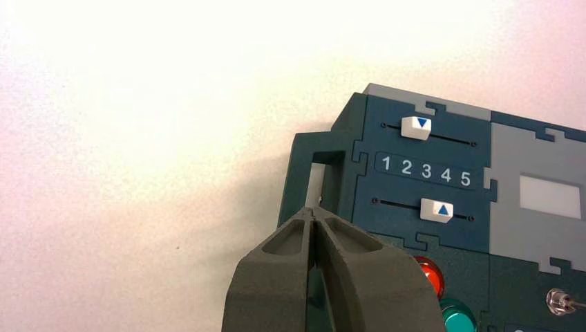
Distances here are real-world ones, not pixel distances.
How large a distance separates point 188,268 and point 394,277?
22.7 centimetres

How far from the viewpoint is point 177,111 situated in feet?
0.962

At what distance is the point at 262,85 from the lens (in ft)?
1.016

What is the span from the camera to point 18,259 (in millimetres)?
247

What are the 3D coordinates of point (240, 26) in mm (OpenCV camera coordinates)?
(-56, -153, 323)

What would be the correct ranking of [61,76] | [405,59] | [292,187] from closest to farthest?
1. [292,187]
2. [61,76]
3. [405,59]

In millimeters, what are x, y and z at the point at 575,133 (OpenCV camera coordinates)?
(225, -27, 235)

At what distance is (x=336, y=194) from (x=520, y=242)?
0.134 meters

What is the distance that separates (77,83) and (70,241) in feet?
0.493

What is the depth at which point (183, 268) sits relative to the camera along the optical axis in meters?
0.260

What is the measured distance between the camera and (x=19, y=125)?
273 millimetres

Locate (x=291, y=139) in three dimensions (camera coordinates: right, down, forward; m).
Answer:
(0.000, -0.028, 0.300)

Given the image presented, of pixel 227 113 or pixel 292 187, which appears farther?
pixel 227 113

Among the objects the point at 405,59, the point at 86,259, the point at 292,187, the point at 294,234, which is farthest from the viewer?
the point at 405,59

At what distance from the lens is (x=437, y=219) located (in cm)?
19.8

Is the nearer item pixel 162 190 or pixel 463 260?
pixel 463 260

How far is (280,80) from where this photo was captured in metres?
0.313

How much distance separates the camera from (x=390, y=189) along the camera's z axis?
20.7 centimetres

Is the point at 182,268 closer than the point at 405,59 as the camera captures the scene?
Yes

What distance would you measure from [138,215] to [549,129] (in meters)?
0.349

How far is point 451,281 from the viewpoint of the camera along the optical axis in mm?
196

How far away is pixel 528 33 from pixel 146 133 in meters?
0.458

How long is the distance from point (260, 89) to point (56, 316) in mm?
265
